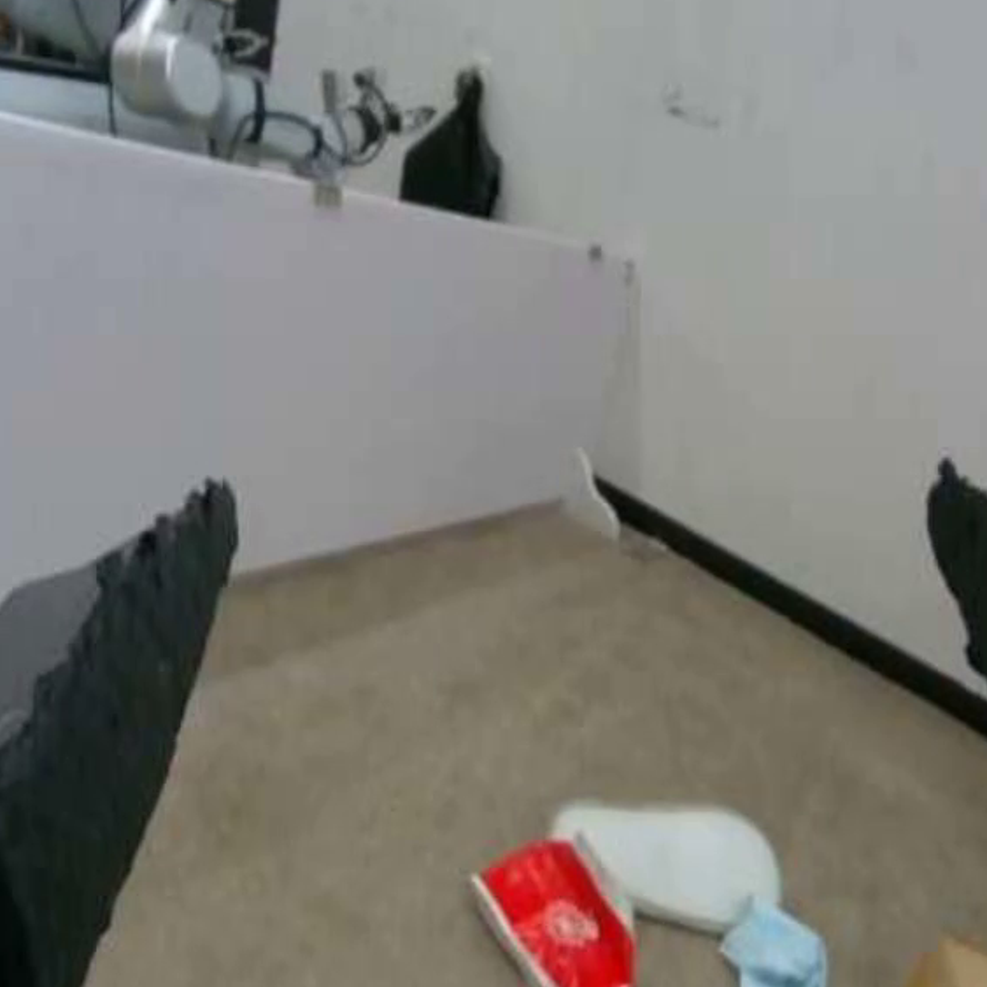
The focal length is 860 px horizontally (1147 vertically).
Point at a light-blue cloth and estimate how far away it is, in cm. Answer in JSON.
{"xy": [781, 966], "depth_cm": 80.7}
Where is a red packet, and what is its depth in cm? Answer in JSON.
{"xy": [560, 935], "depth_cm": 75.2}
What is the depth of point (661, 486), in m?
1.777
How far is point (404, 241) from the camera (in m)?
1.217
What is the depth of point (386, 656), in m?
1.122
